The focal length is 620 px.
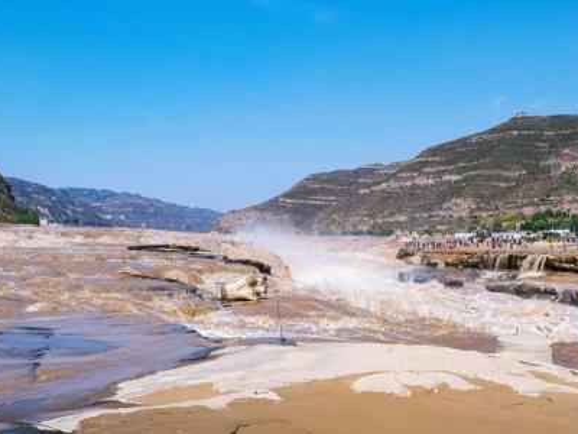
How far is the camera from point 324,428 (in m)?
6.19

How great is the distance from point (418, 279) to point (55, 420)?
41.9m

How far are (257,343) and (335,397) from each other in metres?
6.15

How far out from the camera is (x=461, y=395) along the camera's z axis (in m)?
7.55

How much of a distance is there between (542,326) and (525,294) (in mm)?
15120

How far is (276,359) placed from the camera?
10158 mm

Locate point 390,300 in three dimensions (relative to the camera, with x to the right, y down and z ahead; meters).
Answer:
(4.53, 3.69, 27.32)

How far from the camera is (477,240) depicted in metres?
73.4

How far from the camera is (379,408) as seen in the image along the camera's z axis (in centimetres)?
688

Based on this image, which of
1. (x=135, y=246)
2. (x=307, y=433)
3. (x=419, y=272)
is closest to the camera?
(x=307, y=433)

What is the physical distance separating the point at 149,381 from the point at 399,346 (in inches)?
171

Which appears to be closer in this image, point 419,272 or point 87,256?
point 87,256

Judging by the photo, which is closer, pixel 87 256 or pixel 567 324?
pixel 567 324

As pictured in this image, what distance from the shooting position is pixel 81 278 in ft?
75.1

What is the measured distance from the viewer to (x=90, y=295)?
20.0 meters

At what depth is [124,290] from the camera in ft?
69.8

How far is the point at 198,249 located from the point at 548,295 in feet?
72.5

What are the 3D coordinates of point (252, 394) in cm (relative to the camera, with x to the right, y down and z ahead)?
(-44, 216, 756)

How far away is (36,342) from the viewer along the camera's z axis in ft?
41.3

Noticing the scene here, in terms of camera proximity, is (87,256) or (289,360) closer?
(289,360)

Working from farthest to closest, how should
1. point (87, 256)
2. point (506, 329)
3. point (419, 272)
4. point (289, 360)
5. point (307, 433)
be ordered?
point (419, 272) > point (87, 256) > point (506, 329) > point (289, 360) > point (307, 433)

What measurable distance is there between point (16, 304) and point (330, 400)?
1291 centimetres

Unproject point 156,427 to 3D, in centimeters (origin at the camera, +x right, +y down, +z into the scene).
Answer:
(-131, 209, 620)
